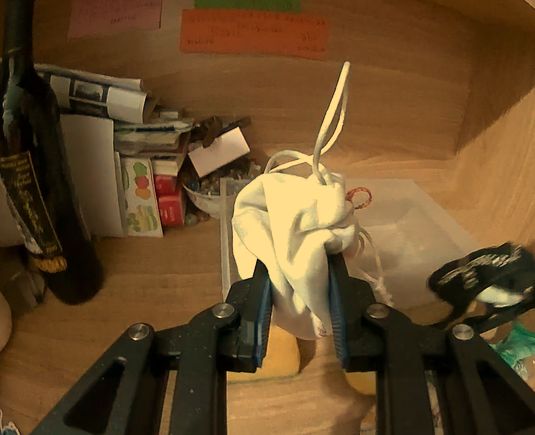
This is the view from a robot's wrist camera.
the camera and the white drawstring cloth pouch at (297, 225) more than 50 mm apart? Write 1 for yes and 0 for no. 1
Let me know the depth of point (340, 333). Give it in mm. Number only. 74
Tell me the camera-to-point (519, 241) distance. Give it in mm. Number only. 330
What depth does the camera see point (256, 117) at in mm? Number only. 385
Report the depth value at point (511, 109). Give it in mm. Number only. 311
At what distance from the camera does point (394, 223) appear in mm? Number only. 382
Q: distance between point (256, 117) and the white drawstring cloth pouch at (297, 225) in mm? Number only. 319
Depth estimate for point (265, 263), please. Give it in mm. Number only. 103
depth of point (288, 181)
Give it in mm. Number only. 112
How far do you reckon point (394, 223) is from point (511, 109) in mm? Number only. 296
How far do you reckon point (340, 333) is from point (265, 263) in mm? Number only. 39
